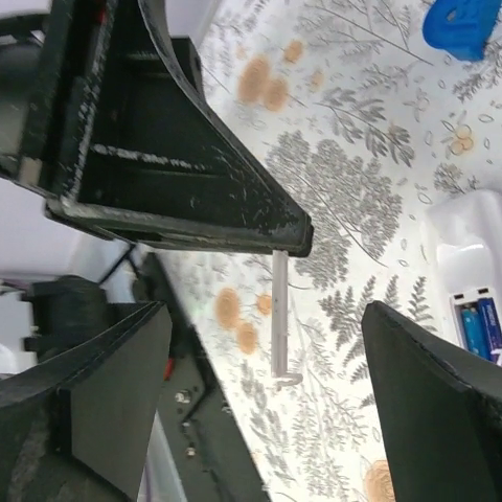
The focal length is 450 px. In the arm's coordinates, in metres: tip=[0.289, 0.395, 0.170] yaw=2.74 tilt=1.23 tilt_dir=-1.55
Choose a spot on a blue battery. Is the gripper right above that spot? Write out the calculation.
Blue battery: at (486, 309)
Spot straight below the gripper: (469, 316)
Gap right in the image ≈ 0.011 m
Gap up in the image ≈ 0.003 m
Image right, in the arm's axes = (cos(yaw), sin(yaw)) = (cos(2.74), sin(2.74)) = (-0.920, 0.391)
Image up, in the arm's axes = (-sin(yaw), cos(yaw)) = (-0.391, -0.920)
Move = gap right × image right + gap up × image up = 0.011 × (-0.920, 0.391) + 0.003 × (-0.391, -0.920) = (-0.011, 0.002) m
Goal = tip + move = (0.289, 0.395) + (-0.011, 0.002) = (0.278, 0.397) m
Length of the move = √((-0.011)² + 0.002²) = 0.011 m
Lined up (within 0.02 m)? 0.011 < 0.02, so yes
